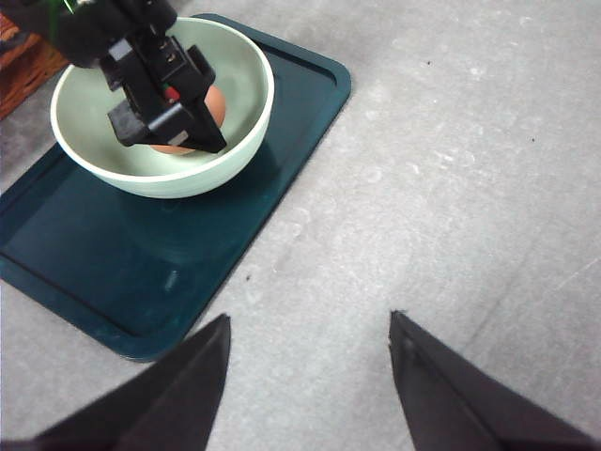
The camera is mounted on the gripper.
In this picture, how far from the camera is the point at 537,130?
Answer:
33.1cm
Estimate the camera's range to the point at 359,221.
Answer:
29.2cm
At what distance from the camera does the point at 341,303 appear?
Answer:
26.5cm
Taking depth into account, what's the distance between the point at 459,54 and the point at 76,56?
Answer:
29.9cm
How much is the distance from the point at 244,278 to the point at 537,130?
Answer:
25.0cm
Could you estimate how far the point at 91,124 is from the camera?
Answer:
27.7cm
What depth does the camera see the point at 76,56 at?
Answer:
20.9cm
